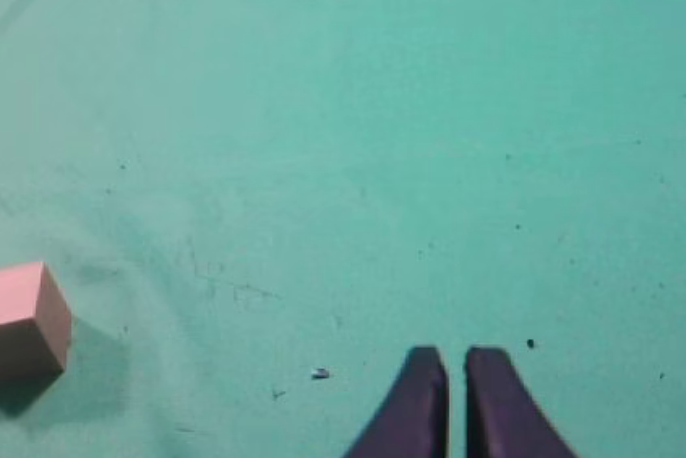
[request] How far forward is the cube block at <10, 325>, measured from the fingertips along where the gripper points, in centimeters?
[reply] 11.7 cm
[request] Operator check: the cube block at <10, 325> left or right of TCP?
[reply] left
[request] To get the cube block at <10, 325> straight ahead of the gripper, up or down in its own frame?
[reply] down
